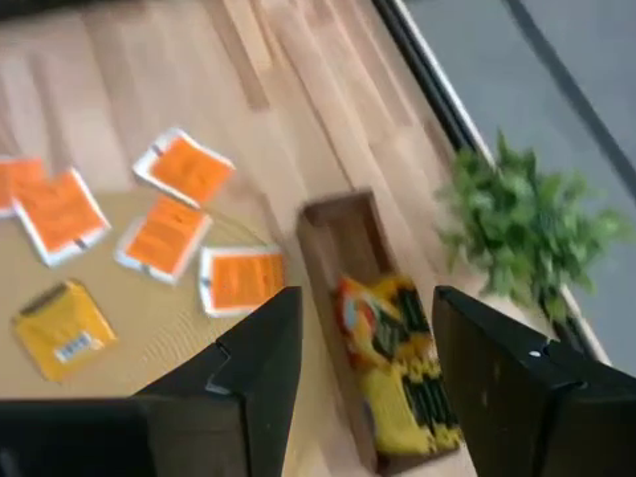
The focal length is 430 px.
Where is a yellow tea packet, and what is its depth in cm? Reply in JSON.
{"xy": [62, 329], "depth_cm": 39.3}
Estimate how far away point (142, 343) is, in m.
0.40
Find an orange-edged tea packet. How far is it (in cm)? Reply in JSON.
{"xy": [180, 166], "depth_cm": 45.9}
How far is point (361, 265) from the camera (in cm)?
44.7
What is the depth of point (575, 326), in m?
0.44
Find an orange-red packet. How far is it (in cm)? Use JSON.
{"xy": [162, 239], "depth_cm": 42.9}
